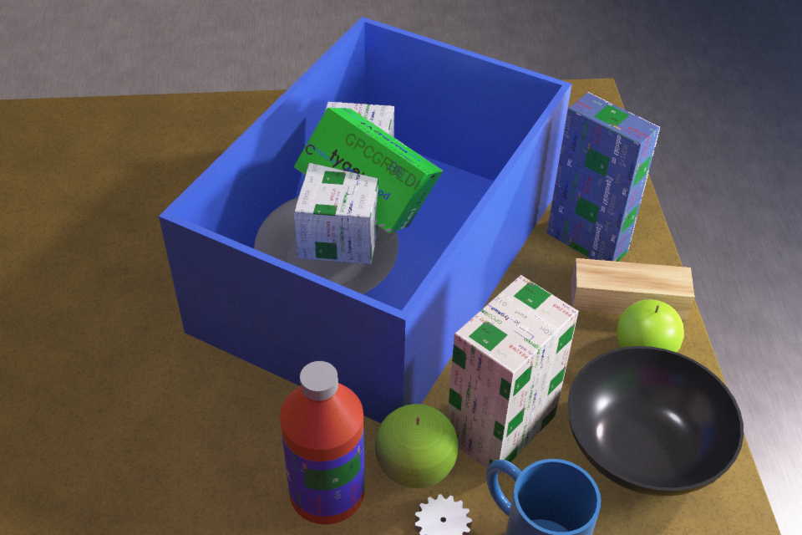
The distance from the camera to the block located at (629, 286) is 1.067 m.
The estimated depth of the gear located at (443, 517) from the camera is 0.910 m.
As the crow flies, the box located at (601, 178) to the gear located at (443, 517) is 0.393 m.
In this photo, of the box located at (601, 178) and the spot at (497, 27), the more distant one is the spot at (497, 27).
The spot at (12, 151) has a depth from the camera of 1.256 m.
